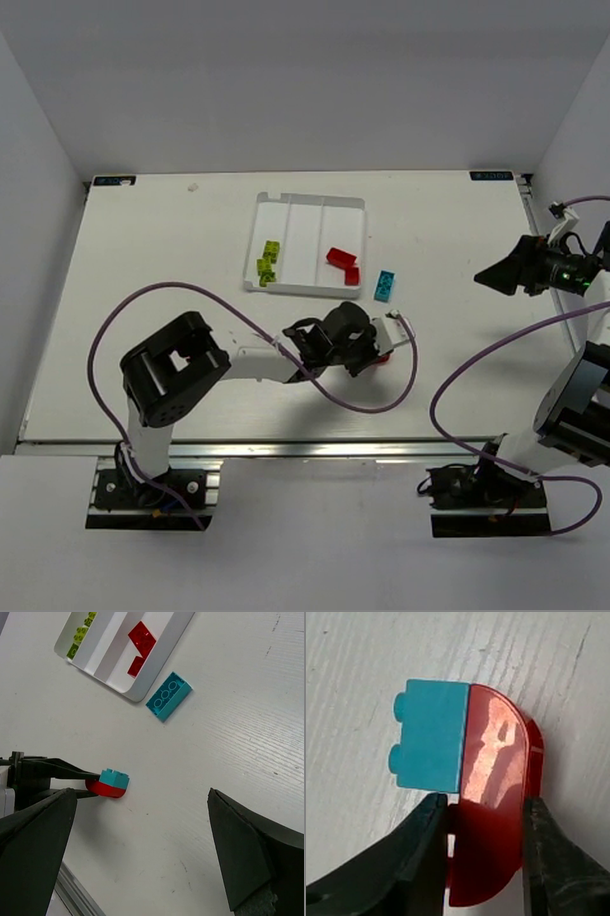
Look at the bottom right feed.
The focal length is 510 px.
What is the true length of the small cyan brick located at (431,751), not its size in pixels (centimeters)? Leave out the unit.
3.1
i need the depth for the small cyan brick located at (431,751)
I need it in centimeters. Leave out the unit.
14.4
width of the small cyan brick located at (431,751) (centimeters)? Leave out the unit.
1.8
